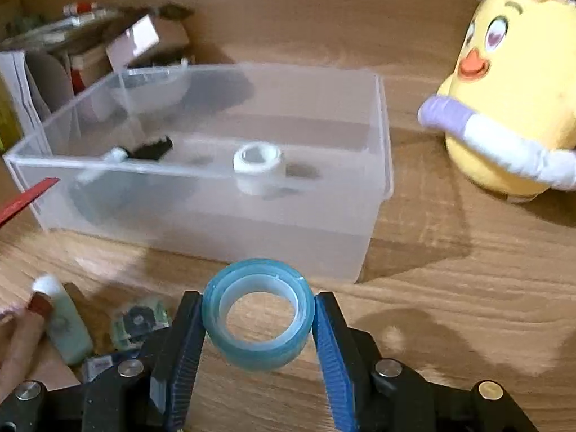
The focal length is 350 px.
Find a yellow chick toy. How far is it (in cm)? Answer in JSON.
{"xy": [522, 93], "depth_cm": 16.8}
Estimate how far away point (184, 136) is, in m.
0.346
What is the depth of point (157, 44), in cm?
33.1
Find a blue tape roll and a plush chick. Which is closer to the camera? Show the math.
Blue tape roll: at (241, 279), depth: about 12.6 cm
Plush chick: at (529, 57), depth: about 15.9 cm
Comparison: 12.6 < 15.9
Closer: blue tape roll
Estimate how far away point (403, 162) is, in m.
0.290
